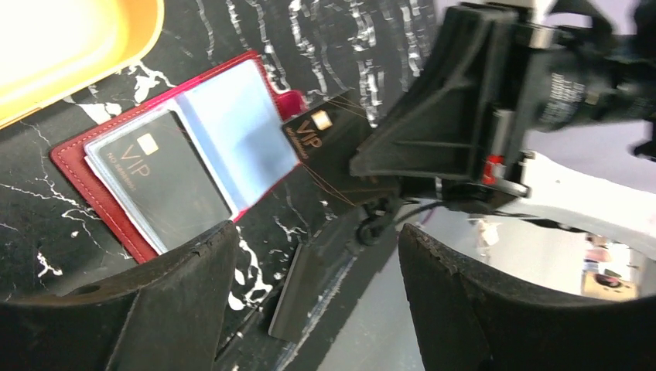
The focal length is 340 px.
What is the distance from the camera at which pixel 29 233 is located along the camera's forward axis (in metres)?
0.17

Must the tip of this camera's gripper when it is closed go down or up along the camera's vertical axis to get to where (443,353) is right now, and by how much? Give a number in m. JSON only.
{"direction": "down", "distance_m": 0.029}

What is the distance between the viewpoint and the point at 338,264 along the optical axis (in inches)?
14.66

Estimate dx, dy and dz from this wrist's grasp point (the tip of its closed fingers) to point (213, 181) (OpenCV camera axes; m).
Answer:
(-0.074, -0.023, 0.087)

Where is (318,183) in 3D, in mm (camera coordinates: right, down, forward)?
(-3, -4, 238)

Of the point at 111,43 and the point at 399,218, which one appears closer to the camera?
the point at 111,43

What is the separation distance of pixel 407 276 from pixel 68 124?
0.619ft

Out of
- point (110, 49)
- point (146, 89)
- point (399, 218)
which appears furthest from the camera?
point (399, 218)

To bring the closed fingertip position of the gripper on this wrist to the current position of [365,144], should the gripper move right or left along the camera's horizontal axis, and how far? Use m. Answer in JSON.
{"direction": "right", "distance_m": 0.032}

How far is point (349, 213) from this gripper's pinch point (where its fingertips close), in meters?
0.24

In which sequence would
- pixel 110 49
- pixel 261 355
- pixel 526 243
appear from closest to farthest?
pixel 110 49 < pixel 261 355 < pixel 526 243

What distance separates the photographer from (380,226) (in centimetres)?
42.7

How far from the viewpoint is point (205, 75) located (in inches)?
9.23

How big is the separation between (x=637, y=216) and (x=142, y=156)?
0.47 m

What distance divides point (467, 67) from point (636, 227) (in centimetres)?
31.7

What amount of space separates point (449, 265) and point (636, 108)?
0.679 ft

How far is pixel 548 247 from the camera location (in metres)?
2.61

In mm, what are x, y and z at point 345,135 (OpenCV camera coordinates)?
(16, -35, 223)

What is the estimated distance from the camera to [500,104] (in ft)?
0.64

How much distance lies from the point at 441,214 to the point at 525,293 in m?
0.56

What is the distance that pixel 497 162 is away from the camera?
0.21 m

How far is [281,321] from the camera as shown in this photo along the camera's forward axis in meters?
0.30

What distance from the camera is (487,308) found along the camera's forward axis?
0.07 meters

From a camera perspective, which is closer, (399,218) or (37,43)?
(37,43)

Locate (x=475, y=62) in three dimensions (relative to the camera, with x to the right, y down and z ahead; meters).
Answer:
(0.088, -0.072, 0.190)

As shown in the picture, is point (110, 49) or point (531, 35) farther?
point (110, 49)

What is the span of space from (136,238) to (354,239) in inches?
9.77
